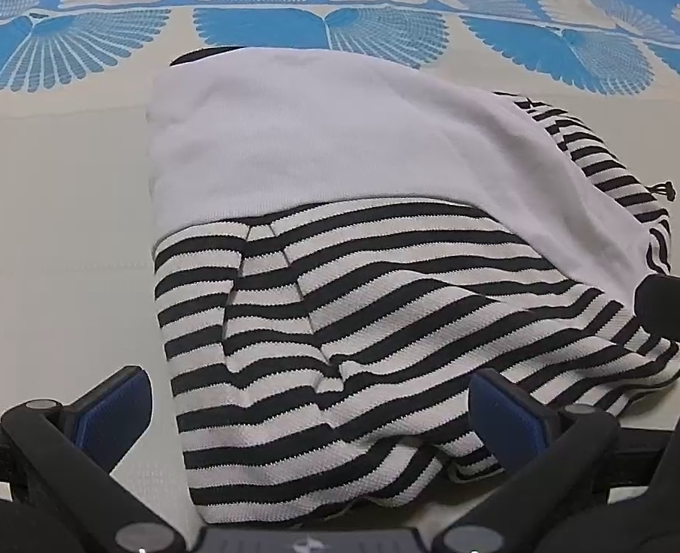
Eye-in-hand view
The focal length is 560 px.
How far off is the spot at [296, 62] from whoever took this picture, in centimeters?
30.7 centimeters
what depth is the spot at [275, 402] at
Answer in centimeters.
23.1 centimeters
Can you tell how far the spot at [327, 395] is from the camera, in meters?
0.234 meters
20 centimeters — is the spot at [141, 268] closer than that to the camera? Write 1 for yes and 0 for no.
0
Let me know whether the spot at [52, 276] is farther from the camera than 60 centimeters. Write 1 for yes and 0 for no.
0
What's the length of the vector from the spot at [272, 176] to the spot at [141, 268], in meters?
0.115 meters
